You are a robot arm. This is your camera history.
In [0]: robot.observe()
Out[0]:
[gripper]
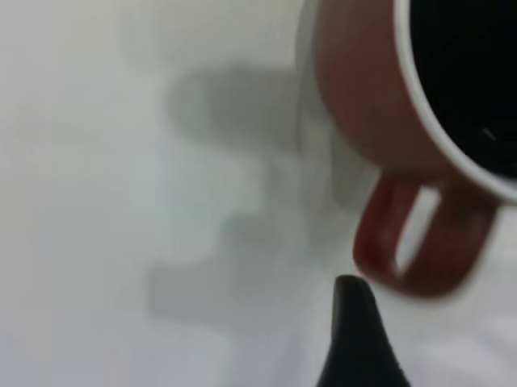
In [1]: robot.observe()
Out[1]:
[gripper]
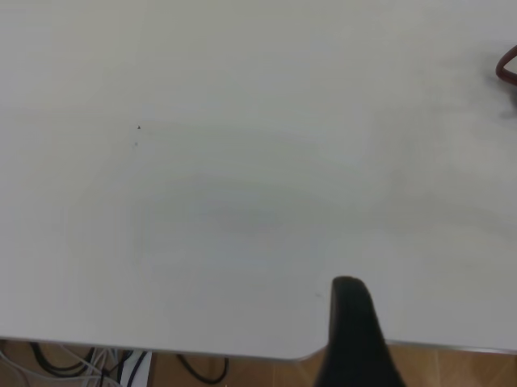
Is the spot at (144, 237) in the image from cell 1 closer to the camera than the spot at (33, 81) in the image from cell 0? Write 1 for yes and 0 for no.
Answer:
0
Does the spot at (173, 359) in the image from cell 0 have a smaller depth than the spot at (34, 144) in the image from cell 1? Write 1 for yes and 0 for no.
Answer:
1
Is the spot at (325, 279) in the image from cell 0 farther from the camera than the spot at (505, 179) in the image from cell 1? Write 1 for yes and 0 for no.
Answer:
0
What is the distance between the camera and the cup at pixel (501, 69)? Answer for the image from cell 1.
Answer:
595 mm
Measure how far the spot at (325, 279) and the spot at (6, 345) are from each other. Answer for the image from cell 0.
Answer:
154 mm
